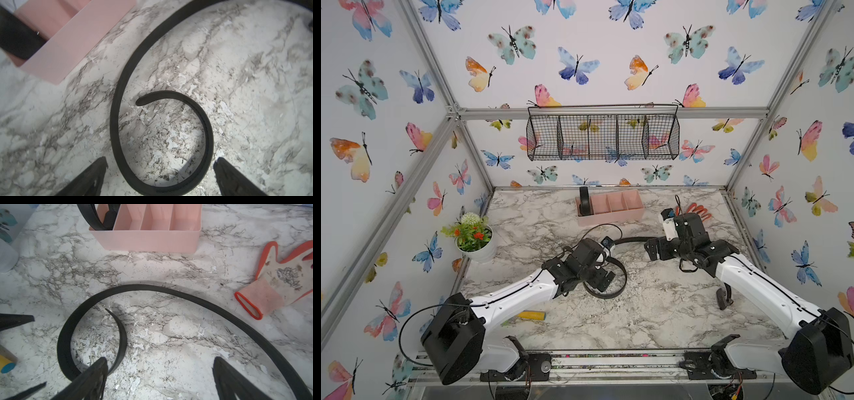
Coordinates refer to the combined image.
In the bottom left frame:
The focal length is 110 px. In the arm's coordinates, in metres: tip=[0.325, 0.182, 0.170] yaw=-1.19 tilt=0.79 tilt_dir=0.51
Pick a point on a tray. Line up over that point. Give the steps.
Tray: pixel (147, 239)
Spot straight below the gripper: (167, 348)
Error right in the image ≈ -0.044 m
Error up in the image ≈ 0.248 m
Image right, in the arm's axes = (cos(yaw), sin(yaw)) = (cos(-1.19), sin(-1.19)) = (0.372, -0.928)
Image up, in the arm's axes = (-sin(yaw), cos(yaw)) = (0.928, 0.372)
Move = error right × image right + error up × image up = -0.044 × (0.372, -0.928) + 0.248 × (0.928, 0.372) = (0.214, 0.133) m
Target = tip + move = (0.325, 0.182) + (0.214, 0.133) = (0.539, 0.315) m
Distance to move = √(0.214² + 0.133²) = 0.252 m
Lined up before moving (within 0.02 m)? 0.252 ≥ 0.02, so no
